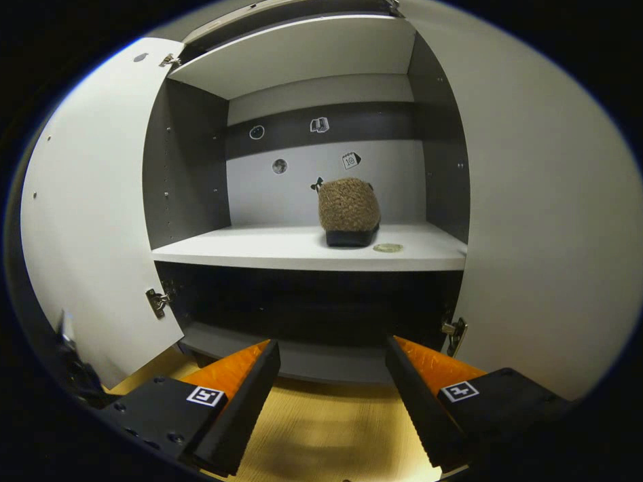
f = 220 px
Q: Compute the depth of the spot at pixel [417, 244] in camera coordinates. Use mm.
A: 243 millimetres
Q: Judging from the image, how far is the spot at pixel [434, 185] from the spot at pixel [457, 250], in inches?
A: 7.8 inches
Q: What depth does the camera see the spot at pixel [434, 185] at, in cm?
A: 34.4 centimetres
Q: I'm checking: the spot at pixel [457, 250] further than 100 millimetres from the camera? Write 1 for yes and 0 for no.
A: 1
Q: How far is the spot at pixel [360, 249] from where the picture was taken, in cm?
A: 23.5 centimetres
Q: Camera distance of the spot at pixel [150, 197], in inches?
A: 11.4 inches
